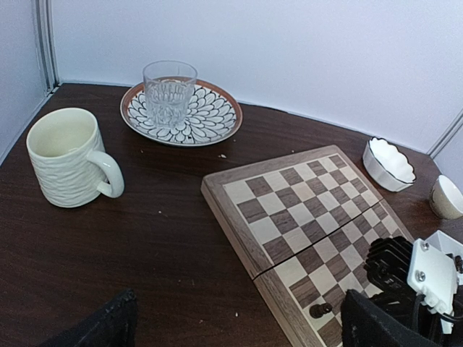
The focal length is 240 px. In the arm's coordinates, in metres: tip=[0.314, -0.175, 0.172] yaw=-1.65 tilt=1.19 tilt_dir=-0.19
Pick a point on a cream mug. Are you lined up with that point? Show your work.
Cream mug: at (69, 155)
Going straight down, the gripper lands at: (196, 339)
Error right in the image ≈ -0.160 m
Error up in the image ≈ 0.133 m
Image right, in the arm's axes = (cos(yaw), sin(yaw)) = (cos(-1.65), sin(-1.65)) = (-0.079, -0.997)
Image up, in the arm's axes = (-sin(yaw), cos(yaw)) = (0.997, -0.079)
Move = error right × image right + error up × image up = -0.160 × (-0.079, -0.997) + 0.133 × (0.997, -0.079) = (0.145, 0.149) m
Goal = tip + move = (0.314, -0.175) + (0.145, 0.149) = (0.459, -0.026) m
Distance to move = √(0.145² + 0.149²) = 0.208 m
Lined up (within 0.02 m)? 0.208 ≥ 0.02, so no
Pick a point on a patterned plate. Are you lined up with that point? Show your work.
Patterned plate: at (206, 116)
Going straight down, the gripper lands at: (196, 339)
Error right in the image ≈ -0.025 m (measured parallel to the ground, though from here the point appears right of the landing spot)
Error up in the image ≈ 0.353 m
Image right, in the arm's axes = (cos(yaw), sin(yaw)) = (cos(-1.65), sin(-1.65)) = (-0.079, -0.997)
Image up, in the arm's axes = (-sin(yaw), cos(yaw)) = (0.997, -0.079)
Move = error right × image right + error up × image up = -0.025 × (-0.079, -0.997) + 0.353 × (0.997, -0.079) = (0.354, -0.003) m
Goal = tip + move = (0.314, -0.175) + (0.354, -0.003) = (0.668, -0.178) m
Distance to move = √(0.354² + (-0.003)²) = 0.354 m
Lined up (within 0.02 m)? 0.354 ≥ 0.02, so no
